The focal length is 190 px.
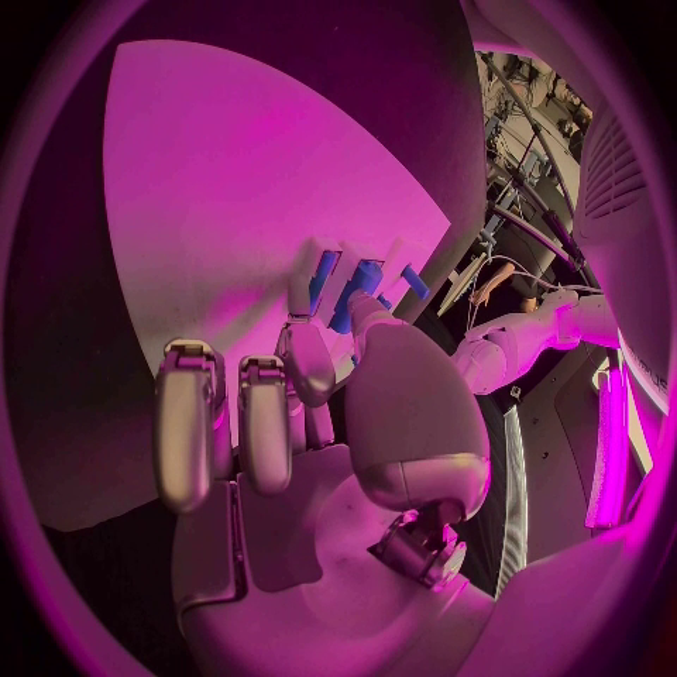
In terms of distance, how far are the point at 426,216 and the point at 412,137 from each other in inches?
4.27

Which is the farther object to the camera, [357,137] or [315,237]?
[315,237]

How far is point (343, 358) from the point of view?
1.155ft

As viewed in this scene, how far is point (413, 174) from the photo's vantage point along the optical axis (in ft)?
0.456

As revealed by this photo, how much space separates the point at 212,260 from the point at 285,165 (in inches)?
2.15

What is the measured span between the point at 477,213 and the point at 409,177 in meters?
0.400

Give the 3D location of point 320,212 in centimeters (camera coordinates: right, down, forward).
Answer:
(-0.8, -6.5, 11.2)

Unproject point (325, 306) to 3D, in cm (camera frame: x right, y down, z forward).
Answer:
(-0.7, -2.1, 16.4)

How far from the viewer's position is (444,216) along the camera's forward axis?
0.795 ft

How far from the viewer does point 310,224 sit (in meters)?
0.115

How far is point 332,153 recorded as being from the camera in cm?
8.8

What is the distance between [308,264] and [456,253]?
51.8 centimetres

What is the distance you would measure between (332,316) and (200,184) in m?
0.129

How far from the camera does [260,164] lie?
7.1 centimetres

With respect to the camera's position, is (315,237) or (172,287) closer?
(172,287)

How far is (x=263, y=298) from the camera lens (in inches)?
5.09

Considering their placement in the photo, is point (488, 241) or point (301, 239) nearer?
point (301, 239)

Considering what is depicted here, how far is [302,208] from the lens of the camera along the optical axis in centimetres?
10.2

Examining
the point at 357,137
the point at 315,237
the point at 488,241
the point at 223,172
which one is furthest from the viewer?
the point at 488,241

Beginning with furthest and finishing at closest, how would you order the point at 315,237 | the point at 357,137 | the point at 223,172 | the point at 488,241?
1. the point at 488,241
2. the point at 315,237
3. the point at 357,137
4. the point at 223,172

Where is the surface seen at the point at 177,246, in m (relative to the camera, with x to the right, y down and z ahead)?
(-0.074, -0.035, 0.068)

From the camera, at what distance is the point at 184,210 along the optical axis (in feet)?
0.203

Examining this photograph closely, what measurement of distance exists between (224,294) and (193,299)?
19 mm
